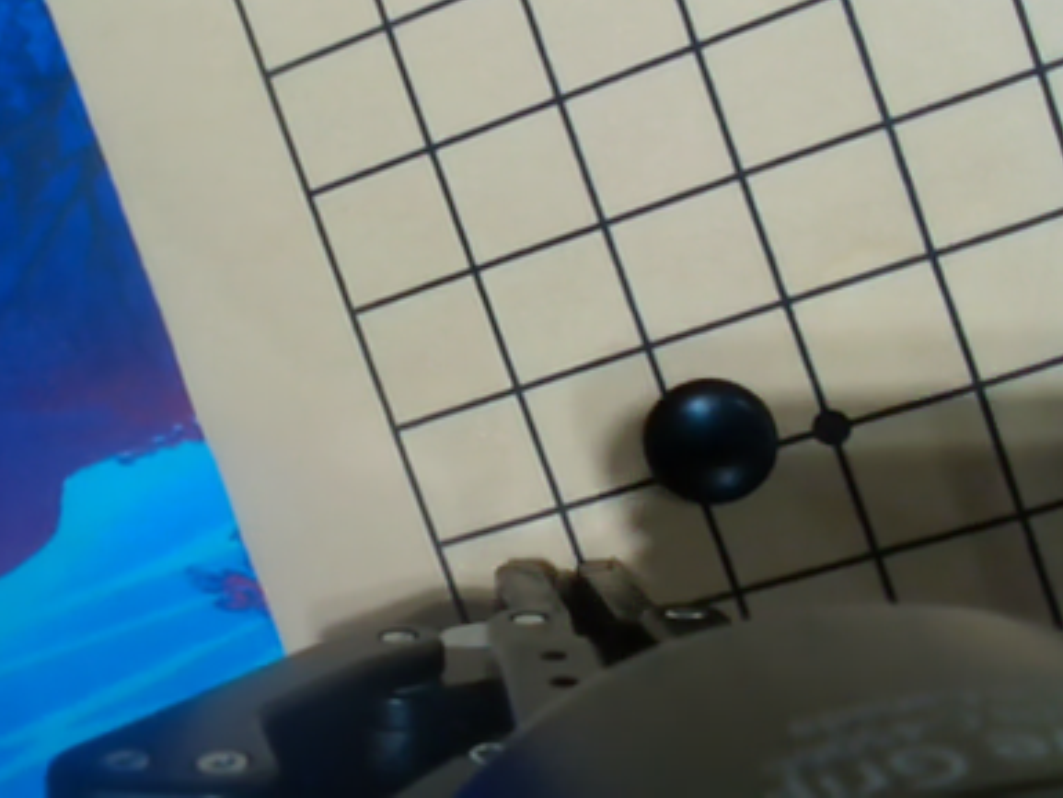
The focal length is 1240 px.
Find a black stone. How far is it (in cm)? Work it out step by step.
Location: (710, 440)
Endpoints: (644, 441), (777, 441)
Size in pixels = 777 − 644 = 133 px
Real size ≈ 2.2 cm
Distance = focal length × real size / size in pixels = 1240 × 2.2 / 133 = 20.5 cm
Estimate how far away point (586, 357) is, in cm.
21.9
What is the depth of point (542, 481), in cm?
22.3
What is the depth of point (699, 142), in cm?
21.1
